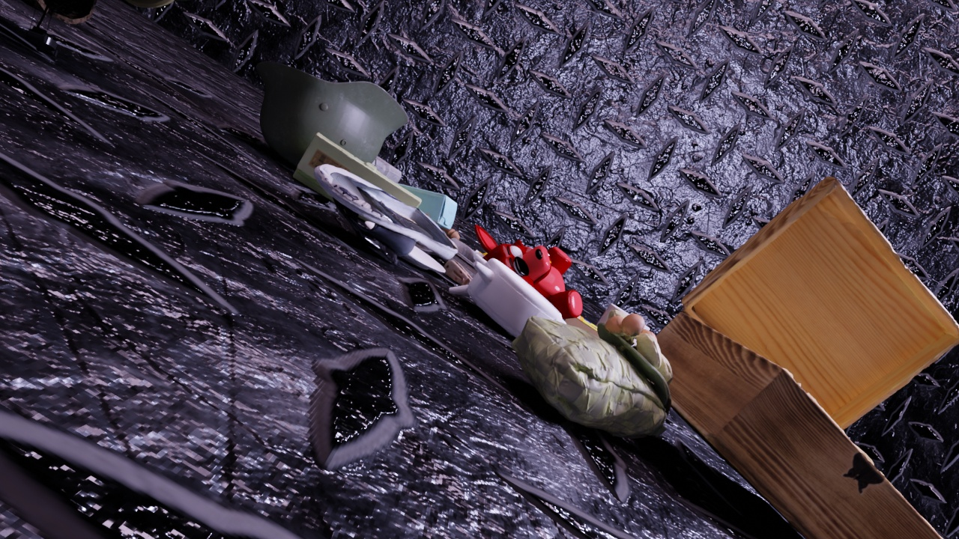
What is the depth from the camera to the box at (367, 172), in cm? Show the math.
Opposite edges: (311, 141), (418, 206)
Actual size across the line of sight ~ 19.6 cm
Size in the image = sqrt((418 - 311)**2 + (206 - 141)**2) = 125 px
Focal length ~ 690 px
Distance = focal length * actual size / size in the image = 690 * 19.6 / 125 = 108.2 cm
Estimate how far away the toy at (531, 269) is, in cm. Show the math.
Opposite edges: (474, 226), (582, 309)
Actual size across the line of sight ~ 23.7 cm
Size in the image = sqrt((582 - 474)**2 + (309 - 226)**2) = 136 px
Distance = focal length * actual size / size in the image = 690 * 23.7 / 136 = 120.2 cm
